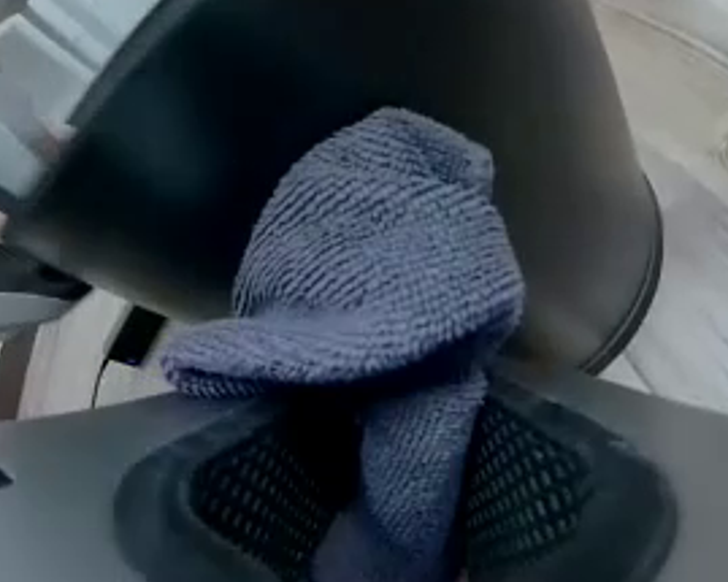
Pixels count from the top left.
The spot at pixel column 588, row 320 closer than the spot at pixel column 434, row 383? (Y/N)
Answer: N
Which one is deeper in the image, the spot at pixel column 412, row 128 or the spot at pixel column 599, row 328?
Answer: Farther: the spot at pixel column 599, row 328
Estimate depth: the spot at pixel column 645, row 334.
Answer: Somewhere near 20.6 centimeters.
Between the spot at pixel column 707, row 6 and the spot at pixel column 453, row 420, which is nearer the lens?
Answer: It looks like the spot at pixel column 453, row 420 is nearer.
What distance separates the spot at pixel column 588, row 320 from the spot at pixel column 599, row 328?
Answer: Straight line: 2.0 centimeters.
